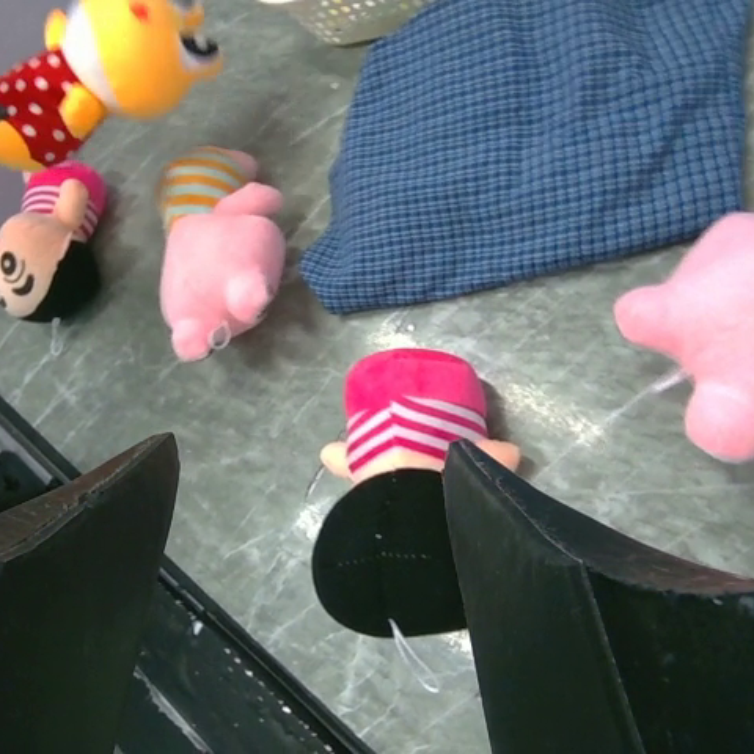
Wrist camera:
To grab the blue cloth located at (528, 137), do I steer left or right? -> right
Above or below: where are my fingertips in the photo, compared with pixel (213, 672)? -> above
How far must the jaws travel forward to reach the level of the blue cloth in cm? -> 30.4 centimetres
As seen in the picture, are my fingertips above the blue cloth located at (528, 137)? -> no
